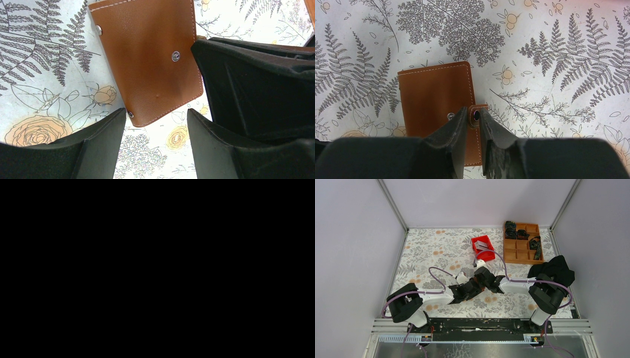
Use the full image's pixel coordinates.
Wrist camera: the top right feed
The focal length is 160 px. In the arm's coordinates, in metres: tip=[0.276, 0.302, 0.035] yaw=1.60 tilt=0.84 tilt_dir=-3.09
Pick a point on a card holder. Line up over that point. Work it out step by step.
Card holder: pixel (436, 100)
Spot straight below the gripper: (473, 111)
Error right in the picture ≈ -0.038 m
Error up in the picture ≈ 0.009 m
Picture right, in the arm's axes = (cos(yaw), sin(yaw)) = (cos(1.60), sin(1.60)) = (-0.029, 1.000)
Picture up, in the arm's axes = (-sin(yaw), cos(yaw)) = (-1.000, -0.029)
Move = error right × picture right + error up × picture up = -0.038 × (-0.029, 1.000) + 0.009 × (-1.000, -0.029) = (-0.008, -0.038) m
New position = tip + move = (0.276, 0.302) + (-0.008, -0.038) = (0.268, 0.264) m
Distance to move = √((-0.008)² + (-0.038)²) = 0.039 m
Already lined up (within 0.02 m)? 0.039 ≥ 0.02, so no
